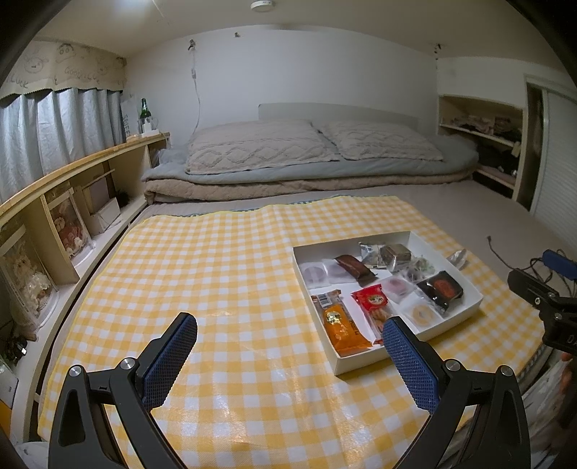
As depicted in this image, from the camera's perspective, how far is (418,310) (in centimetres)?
41.0

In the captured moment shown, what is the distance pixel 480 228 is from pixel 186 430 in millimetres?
1067

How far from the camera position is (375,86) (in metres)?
1.27

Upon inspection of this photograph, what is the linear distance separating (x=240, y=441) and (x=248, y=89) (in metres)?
1.58

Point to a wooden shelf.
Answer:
(83,162)

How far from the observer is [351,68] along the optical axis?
1.18 metres

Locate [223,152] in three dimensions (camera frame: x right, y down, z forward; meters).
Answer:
(-0.317, -0.486, 1.028)

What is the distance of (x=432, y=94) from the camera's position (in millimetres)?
1331

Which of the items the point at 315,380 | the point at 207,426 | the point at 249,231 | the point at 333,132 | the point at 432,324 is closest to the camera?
the point at 207,426

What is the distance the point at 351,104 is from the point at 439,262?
1322mm

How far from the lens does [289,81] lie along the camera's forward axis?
118.8cm

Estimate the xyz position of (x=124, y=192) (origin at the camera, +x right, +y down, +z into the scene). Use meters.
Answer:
(-0.883, -0.328, 0.996)

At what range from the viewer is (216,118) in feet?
4.05

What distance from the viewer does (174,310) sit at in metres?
0.43

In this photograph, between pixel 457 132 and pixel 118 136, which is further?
pixel 457 132

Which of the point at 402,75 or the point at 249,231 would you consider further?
the point at 402,75

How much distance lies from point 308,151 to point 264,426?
1.13 meters

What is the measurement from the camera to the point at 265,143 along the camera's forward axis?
3.551ft
